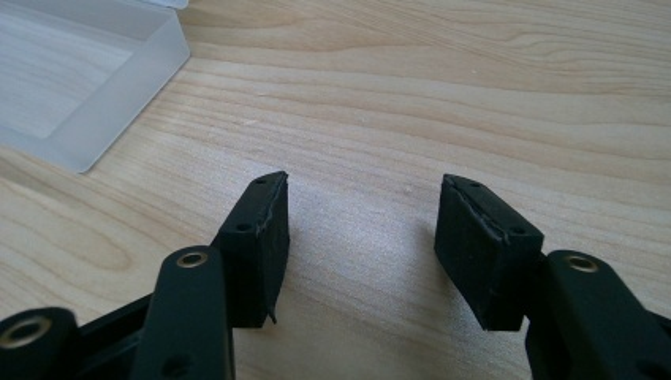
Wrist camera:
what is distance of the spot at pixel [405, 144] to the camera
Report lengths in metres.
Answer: About 0.128 m
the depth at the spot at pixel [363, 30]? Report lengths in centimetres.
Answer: About 16.0 cm
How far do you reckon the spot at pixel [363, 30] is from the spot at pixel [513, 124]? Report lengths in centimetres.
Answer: About 7.9 cm
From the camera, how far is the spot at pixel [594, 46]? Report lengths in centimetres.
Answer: About 15.5 cm
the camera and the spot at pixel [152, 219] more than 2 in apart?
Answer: Yes
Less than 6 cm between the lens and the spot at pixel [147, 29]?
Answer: No
